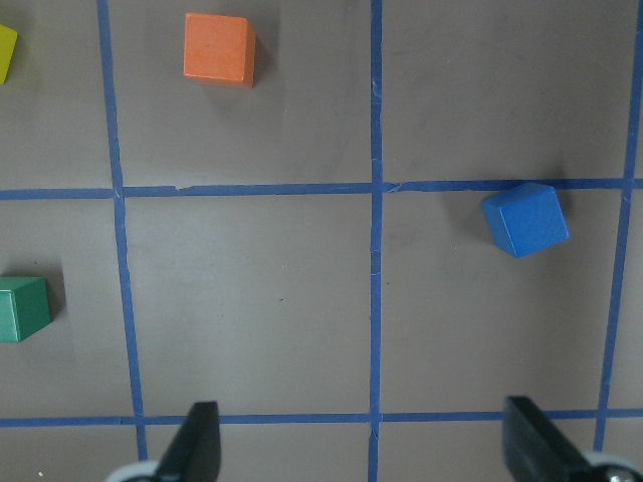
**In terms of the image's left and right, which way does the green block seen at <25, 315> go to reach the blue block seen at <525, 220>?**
right

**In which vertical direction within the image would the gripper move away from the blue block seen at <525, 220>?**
down

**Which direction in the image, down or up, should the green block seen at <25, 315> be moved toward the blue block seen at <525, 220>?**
up

